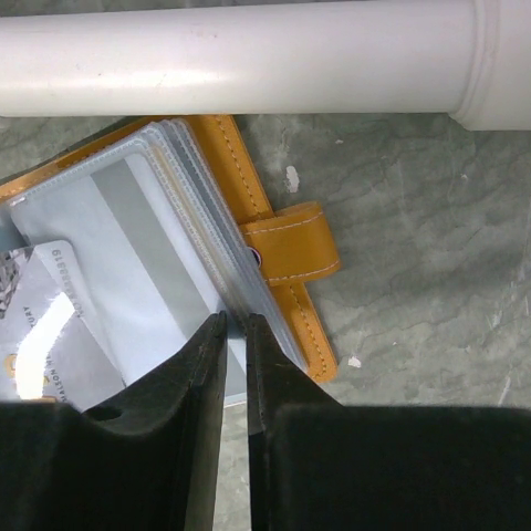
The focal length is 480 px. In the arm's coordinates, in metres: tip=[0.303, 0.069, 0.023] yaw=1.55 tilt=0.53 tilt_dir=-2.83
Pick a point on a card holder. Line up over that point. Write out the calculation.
Card holder: pixel (289, 242)
Spot straight below the gripper: (247, 299)
Gap right in the image ~ 0.015 m
Gap up in the image ~ 0.025 m
Image right, in the arm's axes = (cos(yaw), sin(yaw)) = (cos(1.55), sin(1.55)) = (0.021, 1.000)
Image up, in the arm's axes = (-sin(yaw), cos(yaw)) = (-1.000, 0.021)
Move = gap right * image right + gap up * image up = 0.015 * (0.021, 1.000) + 0.025 * (-1.000, 0.021) = (-0.025, 0.016) m
New position = tip + move = (0.303, 0.069) + (-0.025, 0.016) = (0.278, 0.085) m
Distance to move = sqrt((-0.025)**2 + 0.016**2) = 0.030 m
Lined up before moving (within 0.02 m)? 0.030 >= 0.02, so no
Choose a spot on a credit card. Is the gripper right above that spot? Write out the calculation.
Credit card: pixel (14, 321)
Spot straight below the gripper: (247, 299)
Gap right in the image ~ -0.076 m
Gap up in the image ~ -0.005 m
Image right, in the arm's axes = (cos(yaw), sin(yaw)) = (cos(1.55), sin(1.55)) = (0.021, 1.000)
Image up, in the arm's axes = (-sin(yaw), cos(yaw)) = (-1.000, 0.021)
Move = gap right * image right + gap up * image up = -0.076 * (0.021, 1.000) + (-0.005) * (-1.000, 0.021) = (0.003, -0.076) m
New position = tip + move = (0.303, 0.069) + (0.003, -0.076) = (0.306, -0.007) m
Distance to move = sqrt(0.003**2 + (-0.076)**2) = 0.076 m
Lined up (within 0.02 m)? 0.076 >= 0.02, so no
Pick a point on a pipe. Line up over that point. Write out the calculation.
Pipe: pixel (219, 56)
Spot straight below the gripper: (247, 299)
Gap right in the image ~ -0.001 m
Gap up in the image ~ 0.076 m
Image right, in the arm's axes = (cos(yaw), sin(yaw)) = (cos(1.55), sin(1.55)) = (0.021, 1.000)
Image up, in the arm's axes = (-sin(yaw), cos(yaw)) = (-1.000, 0.021)
Move = gap right * image right + gap up * image up = -0.001 * (0.021, 1.000) + 0.076 * (-1.000, 0.021) = (-0.076, 0.001) m
New position = tip + move = (0.303, 0.069) + (-0.076, 0.001) = (0.227, 0.070) m
Distance to move = sqrt((-0.076)**2 + 0.001**2) = 0.076 m
Lined up before moving (within 0.02 m)? 0.076 >= 0.02, so no
